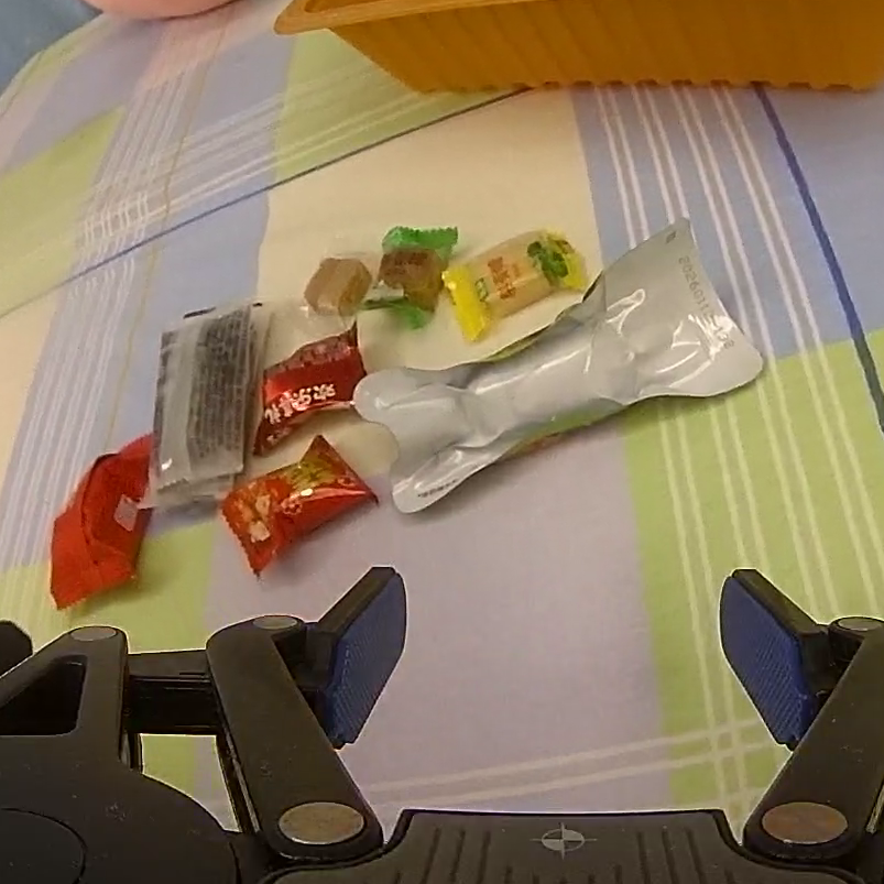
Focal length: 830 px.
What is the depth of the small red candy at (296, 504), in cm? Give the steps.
Physical size ≈ 2.2 cm
Edges: (275, 471), (312, 530)
Size in pixels = √((312 - 275)² + (530 - 471)²) = 70 px
Depth = focal length · physical size / size in pixels = 830 · 2.2 / 70 = 26.1 cm
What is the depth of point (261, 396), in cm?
28.8
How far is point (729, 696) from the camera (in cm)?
18.8
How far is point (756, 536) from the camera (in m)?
0.21
